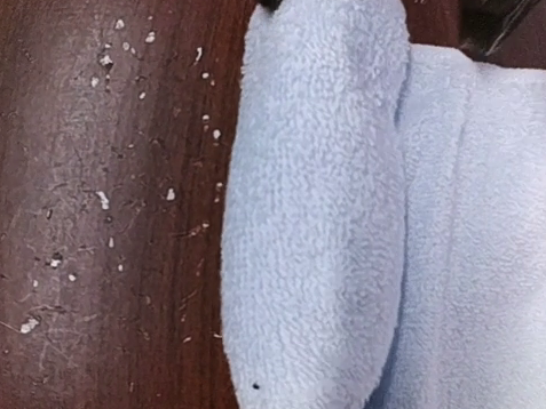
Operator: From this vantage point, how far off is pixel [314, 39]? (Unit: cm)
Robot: 8.2
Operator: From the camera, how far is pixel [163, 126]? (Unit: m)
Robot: 0.116
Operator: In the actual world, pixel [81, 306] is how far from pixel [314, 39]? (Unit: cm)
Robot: 9.8
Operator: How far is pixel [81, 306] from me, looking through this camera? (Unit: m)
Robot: 0.105
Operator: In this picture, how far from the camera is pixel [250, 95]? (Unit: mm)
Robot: 85
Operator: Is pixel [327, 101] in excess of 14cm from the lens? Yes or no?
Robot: no
